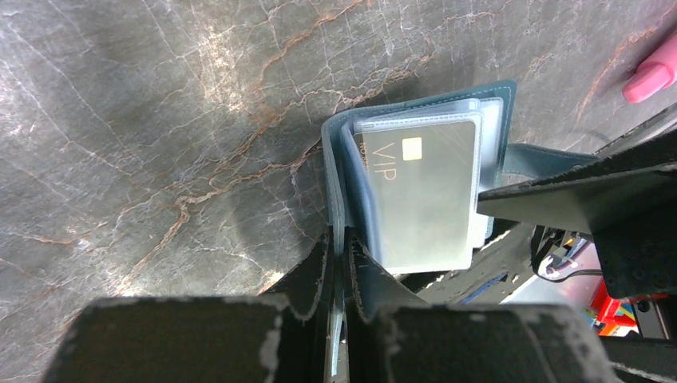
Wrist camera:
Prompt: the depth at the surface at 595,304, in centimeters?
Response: 72.0 centimeters.

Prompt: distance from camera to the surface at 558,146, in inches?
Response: Depth: 12.1 inches.

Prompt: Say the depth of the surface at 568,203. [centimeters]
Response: It's 16.6 centimeters away.

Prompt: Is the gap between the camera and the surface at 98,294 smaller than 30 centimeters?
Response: Yes.

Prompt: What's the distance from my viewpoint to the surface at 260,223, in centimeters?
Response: I'd estimate 15.7 centimeters.

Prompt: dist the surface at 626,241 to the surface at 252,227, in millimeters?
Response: About 184 millimeters, straight-line.

